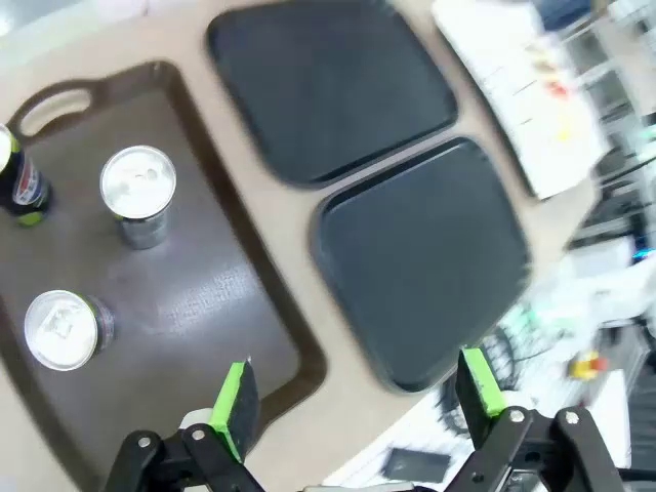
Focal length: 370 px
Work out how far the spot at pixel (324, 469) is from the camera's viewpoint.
Approximately 36.5cm.

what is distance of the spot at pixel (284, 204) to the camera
Approximately 39.5cm.

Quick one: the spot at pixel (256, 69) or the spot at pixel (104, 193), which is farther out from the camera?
The spot at pixel (256, 69).

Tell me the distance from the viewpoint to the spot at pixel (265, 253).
Approximately 36.7cm.

